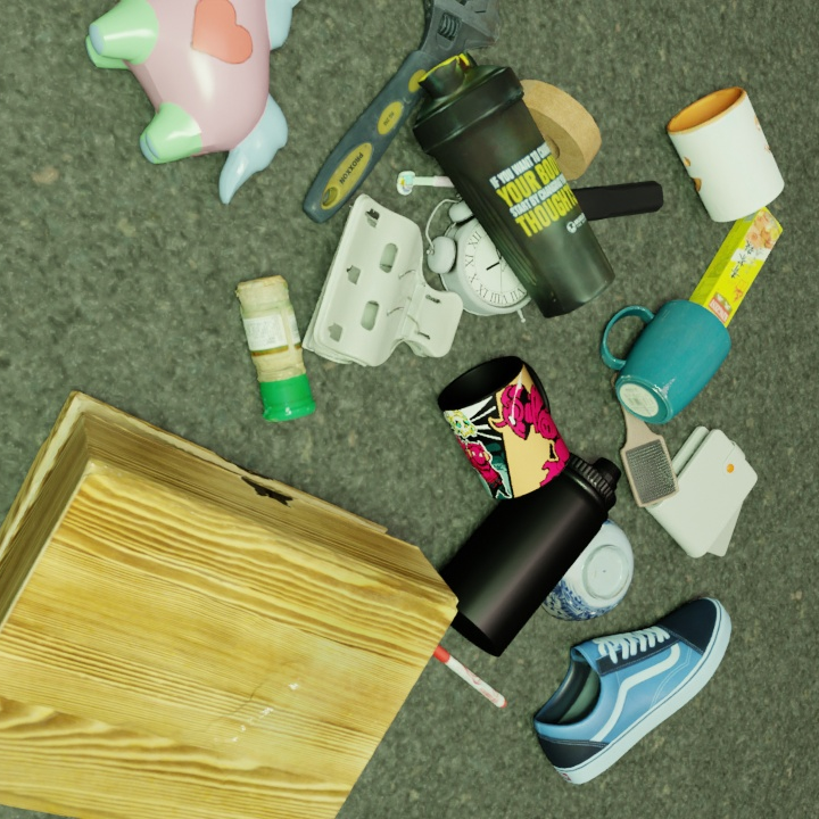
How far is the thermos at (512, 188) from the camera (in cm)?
86.0
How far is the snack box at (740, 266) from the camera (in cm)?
108.9
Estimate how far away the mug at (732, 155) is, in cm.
103.6
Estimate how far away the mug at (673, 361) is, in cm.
100.8
